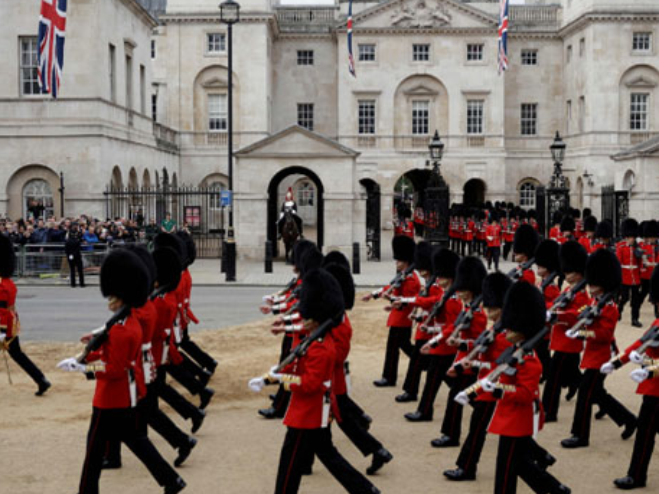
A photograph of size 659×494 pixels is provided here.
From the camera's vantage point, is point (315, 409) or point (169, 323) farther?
point (169, 323)

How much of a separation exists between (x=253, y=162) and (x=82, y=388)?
15.9 meters

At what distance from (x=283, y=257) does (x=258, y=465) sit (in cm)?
2119

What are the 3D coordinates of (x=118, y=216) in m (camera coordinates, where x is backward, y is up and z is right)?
(-28.78, 0.97, -6.74)

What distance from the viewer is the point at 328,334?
6765 mm

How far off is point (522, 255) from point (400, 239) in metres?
1.77

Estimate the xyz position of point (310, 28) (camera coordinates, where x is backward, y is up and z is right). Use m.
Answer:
(-47.55, 11.63, -1.00)

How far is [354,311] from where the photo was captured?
16.9m

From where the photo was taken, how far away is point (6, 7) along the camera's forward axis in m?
28.4

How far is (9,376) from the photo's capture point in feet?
35.7

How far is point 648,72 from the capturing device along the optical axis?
43.9 meters

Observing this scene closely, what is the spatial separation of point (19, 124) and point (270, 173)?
338 inches

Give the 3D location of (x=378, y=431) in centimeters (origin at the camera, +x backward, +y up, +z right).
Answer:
(-907, -186, 49)

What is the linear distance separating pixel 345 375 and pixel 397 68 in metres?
39.3

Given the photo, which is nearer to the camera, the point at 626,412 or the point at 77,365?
the point at 77,365

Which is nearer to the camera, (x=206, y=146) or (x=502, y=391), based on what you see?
(x=502, y=391)

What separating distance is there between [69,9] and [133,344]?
78.5 feet

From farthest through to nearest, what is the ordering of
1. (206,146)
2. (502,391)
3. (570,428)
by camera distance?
1. (206,146)
2. (570,428)
3. (502,391)

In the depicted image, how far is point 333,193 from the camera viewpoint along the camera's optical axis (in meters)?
26.2

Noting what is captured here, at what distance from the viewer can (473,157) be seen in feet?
151

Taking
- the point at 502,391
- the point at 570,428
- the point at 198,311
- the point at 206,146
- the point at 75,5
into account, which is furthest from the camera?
the point at 206,146

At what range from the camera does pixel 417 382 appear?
10182mm

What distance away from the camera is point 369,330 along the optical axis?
1491 cm
